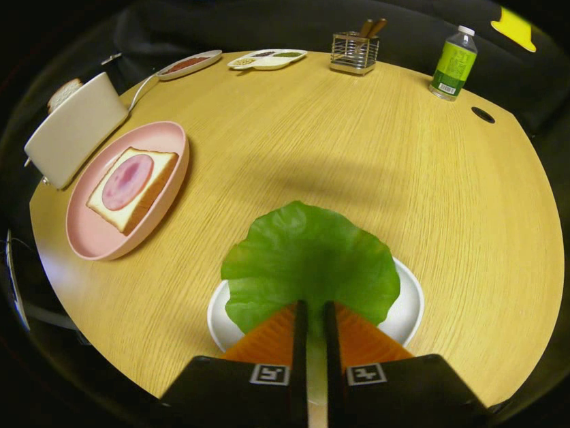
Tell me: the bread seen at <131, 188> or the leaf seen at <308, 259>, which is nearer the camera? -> The leaf
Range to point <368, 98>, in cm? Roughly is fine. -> 29cm
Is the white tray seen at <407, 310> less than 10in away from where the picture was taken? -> Yes
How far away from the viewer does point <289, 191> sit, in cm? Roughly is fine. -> 21cm
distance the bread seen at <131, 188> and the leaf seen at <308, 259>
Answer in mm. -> 201mm
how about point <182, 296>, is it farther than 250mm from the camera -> No
